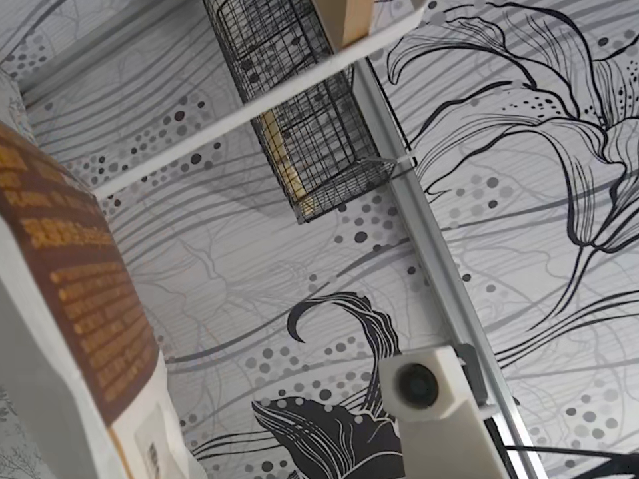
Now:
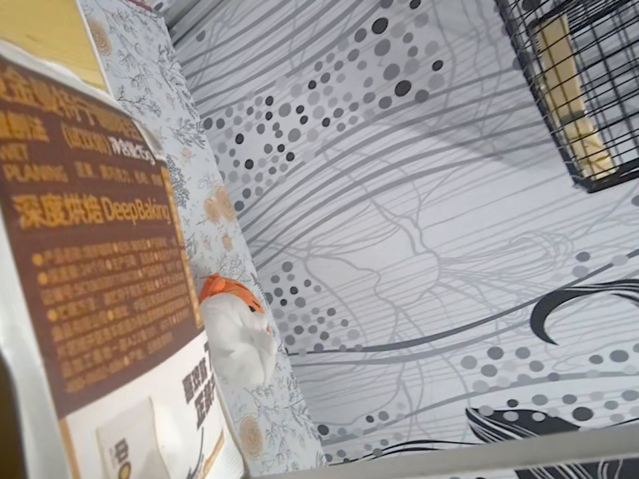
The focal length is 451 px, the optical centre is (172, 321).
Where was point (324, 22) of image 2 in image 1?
[142, 108]
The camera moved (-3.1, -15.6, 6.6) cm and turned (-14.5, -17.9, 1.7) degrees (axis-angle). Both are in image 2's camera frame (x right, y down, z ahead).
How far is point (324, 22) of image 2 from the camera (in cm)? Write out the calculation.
In image 1: (142, 108)
Lens distortion: small, but non-square pixels can throw off triangulation
Depth by eye ≈ 53.3 cm
